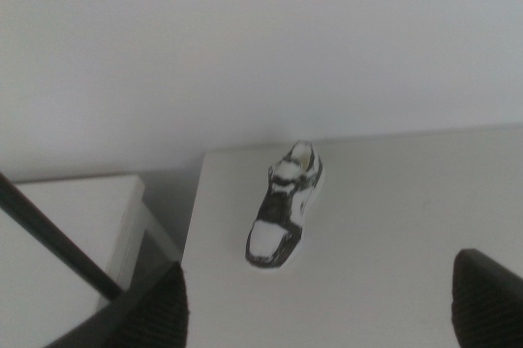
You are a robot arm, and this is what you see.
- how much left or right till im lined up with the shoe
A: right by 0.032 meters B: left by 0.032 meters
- B
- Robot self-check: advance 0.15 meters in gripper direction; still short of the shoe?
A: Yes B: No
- A
